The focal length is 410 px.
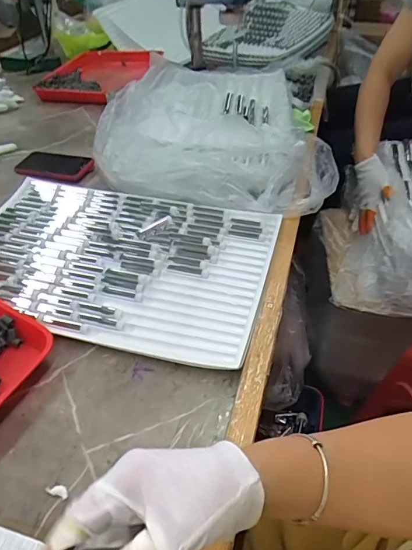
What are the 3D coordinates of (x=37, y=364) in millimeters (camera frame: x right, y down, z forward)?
(-202, 107, 491)

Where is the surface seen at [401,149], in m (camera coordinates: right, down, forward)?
(0.496, -0.318, 1.038)

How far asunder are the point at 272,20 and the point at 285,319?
1151mm

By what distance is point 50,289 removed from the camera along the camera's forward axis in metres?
0.581

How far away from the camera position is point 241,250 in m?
0.641

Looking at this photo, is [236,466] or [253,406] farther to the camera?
[253,406]

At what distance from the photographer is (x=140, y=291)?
0.571 metres

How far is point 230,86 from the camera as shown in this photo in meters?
1.057

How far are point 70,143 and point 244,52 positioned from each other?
0.637m

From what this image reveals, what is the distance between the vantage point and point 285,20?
4.674 ft

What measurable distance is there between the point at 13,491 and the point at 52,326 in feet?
0.625

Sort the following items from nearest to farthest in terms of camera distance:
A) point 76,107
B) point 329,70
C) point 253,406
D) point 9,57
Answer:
point 253,406 → point 76,107 → point 329,70 → point 9,57

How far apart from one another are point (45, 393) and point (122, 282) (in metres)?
0.177

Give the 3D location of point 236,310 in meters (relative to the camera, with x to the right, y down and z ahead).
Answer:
(0.040, 0.048, 0.548)

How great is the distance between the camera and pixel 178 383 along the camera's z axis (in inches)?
19.23

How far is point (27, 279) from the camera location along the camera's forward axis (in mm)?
597

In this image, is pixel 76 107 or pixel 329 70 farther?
pixel 329 70

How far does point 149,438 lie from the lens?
44.0cm

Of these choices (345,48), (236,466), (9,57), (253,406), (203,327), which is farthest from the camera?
(345,48)

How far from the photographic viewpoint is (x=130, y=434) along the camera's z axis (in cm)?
44.4

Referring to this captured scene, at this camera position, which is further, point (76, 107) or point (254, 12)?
point (254, 12)

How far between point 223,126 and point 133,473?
0.640 metres

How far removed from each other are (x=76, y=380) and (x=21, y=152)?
0.654 meters
